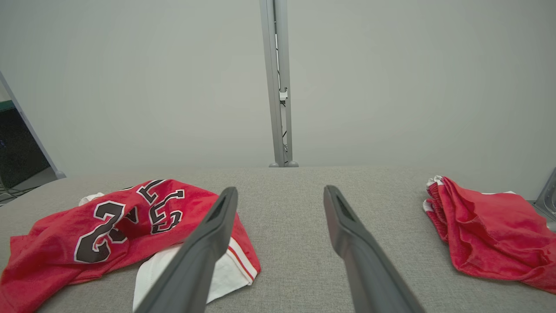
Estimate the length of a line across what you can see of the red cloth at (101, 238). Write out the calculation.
True size ≈ 8.7 cm
Edges: (86, 204), (116, 269)
Size in the image = √((116 − 86)² + (269 − 204)²) = 72 px
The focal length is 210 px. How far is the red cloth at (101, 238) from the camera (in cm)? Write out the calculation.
Distance from the camera = focal length × true size / size in the image = 210 × 8.7 / 72 = 25.4 cm
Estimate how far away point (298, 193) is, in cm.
39.0
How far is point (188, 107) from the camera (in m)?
0.735
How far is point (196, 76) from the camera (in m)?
0.683
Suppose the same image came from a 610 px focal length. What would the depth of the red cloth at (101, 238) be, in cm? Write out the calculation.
Distance from the camera = focal length × true size / size in the image = 610 × 8.7 / 72 = 73.7 cm
